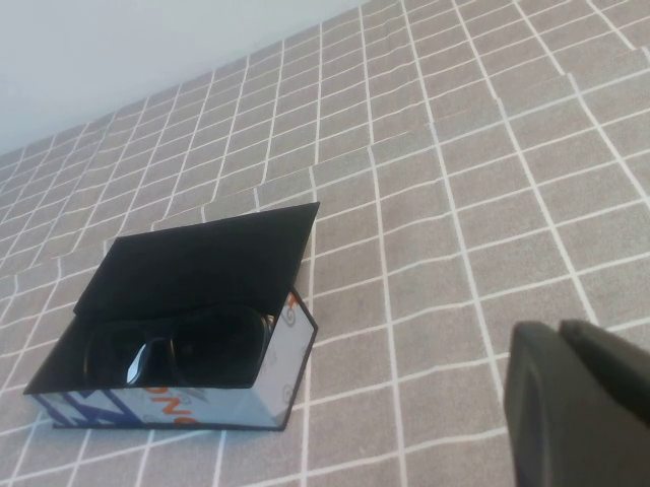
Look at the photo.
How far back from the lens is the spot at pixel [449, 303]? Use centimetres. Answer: 33.5 centimetres
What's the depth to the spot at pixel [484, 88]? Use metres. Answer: 0.492 metres
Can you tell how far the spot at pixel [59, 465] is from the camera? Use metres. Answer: 0.362 metres
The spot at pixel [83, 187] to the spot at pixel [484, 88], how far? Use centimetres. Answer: 43.5 centimetres
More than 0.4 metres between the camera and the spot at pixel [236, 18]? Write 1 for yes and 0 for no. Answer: 1
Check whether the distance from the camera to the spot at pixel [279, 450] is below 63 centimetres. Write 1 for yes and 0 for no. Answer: 1
